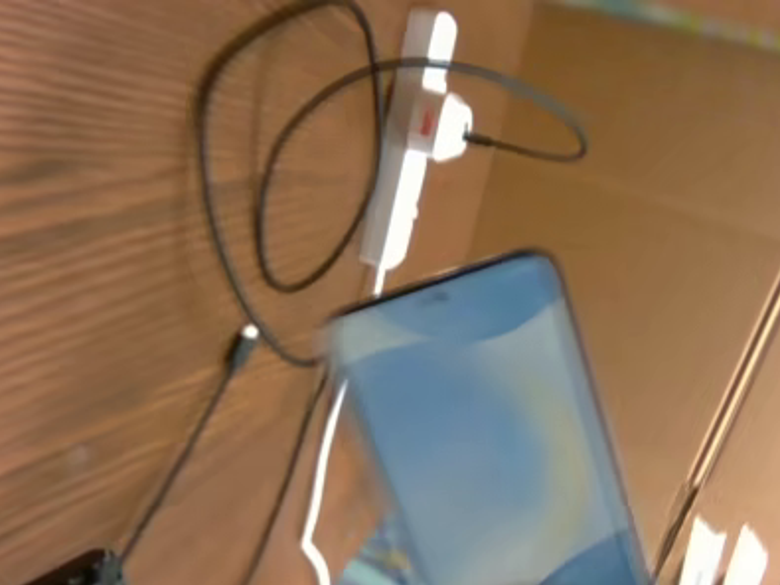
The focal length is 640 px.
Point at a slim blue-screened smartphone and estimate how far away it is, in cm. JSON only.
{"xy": [459, 354], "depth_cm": 20.1}
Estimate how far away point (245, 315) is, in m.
0.40
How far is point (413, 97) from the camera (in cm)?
49.3
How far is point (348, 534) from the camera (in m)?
0.84
